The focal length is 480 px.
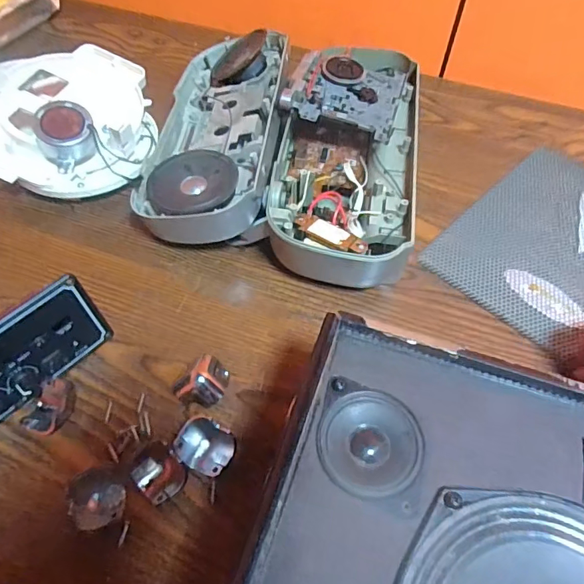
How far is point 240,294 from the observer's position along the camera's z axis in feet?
1.262

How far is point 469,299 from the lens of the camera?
389 millimetres

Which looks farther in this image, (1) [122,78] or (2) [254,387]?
(1) [122,78]

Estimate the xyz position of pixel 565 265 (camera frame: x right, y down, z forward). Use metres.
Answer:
(0.230, -0.023, 0.406)

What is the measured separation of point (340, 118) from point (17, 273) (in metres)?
0.297

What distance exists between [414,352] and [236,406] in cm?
13.5

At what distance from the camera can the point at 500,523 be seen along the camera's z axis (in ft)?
0.708

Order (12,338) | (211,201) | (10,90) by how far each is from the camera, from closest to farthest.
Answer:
(12,338) → (211,201) → (10,90)

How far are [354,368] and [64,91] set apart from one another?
373mm

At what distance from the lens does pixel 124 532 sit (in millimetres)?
288

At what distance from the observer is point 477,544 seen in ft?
0.691

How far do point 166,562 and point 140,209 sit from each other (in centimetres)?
25.3

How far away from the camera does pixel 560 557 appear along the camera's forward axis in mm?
211

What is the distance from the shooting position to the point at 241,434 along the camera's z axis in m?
0.324

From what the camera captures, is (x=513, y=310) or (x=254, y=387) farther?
(x=513, y=310)

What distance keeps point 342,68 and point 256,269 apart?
212 millimetres

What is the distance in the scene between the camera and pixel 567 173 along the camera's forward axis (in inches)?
18.38

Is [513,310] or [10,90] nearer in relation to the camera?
[513,310]

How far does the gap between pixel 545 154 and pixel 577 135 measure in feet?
0.168

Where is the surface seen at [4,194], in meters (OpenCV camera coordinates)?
(-0.258, -0.087, 0.431)

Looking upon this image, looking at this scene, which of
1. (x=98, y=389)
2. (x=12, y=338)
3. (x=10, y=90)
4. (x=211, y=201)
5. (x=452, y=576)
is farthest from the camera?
(x=10, y=90)

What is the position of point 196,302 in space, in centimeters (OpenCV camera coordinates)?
(-7.6, 0.8, 38.1)

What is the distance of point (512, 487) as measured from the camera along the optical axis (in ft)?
0.734
